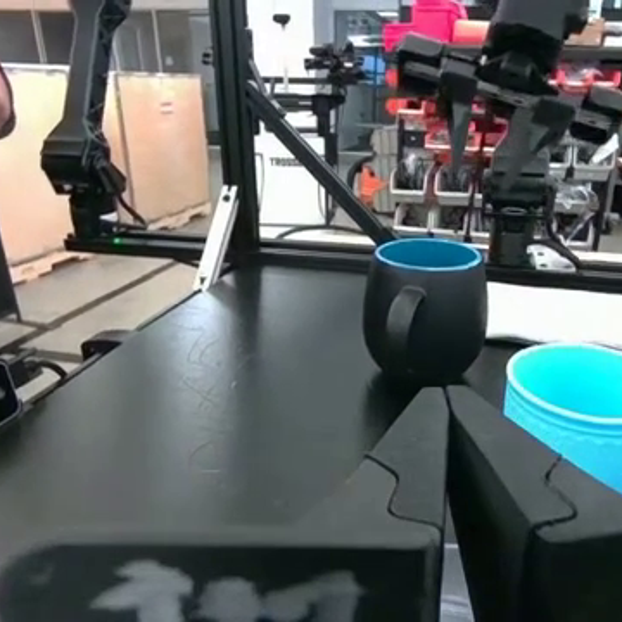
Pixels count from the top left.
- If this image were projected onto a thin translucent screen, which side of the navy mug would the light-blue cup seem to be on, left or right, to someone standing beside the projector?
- right
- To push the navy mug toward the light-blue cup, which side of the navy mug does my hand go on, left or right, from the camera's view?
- left
